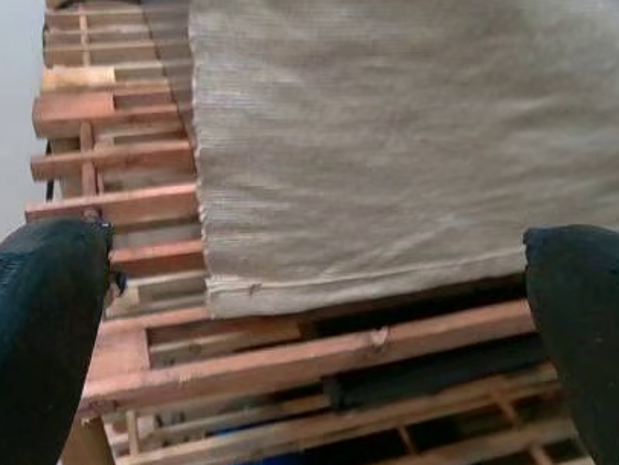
Prompt: distance from camera to pixel (412, 192) in cm? Tell me briefly.
Response: I'd estimate 22.4 centimetres.

Prompt: I'd like to know which is nearer the camera: pixel (34, 450) or pixel (383, 137). Tell me briefly.
Response: That would be pixel (34, 450).

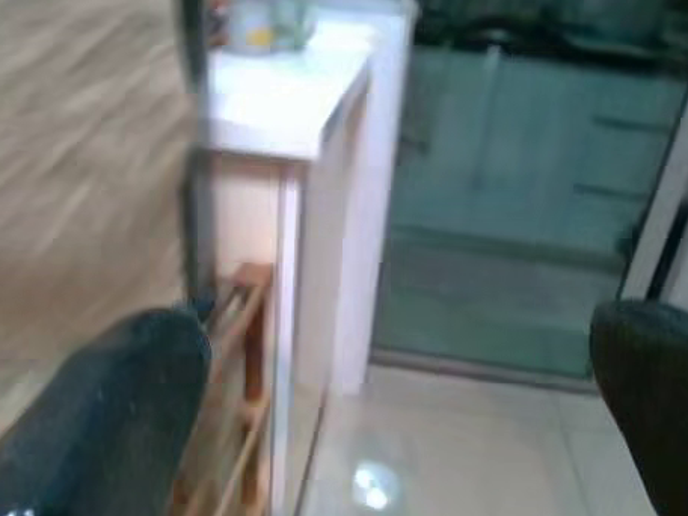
Prompt: distance from camera to pixel (231, 442) in cm? Tell me briefly.
Response: I'd estimate 69.2 centimetres.

Prompt: I'd like to know which is nearer the camera: pixel (80, 352) or pixel (319, 492). Tell me briefly.
Response: That would be pixel (80, 352).

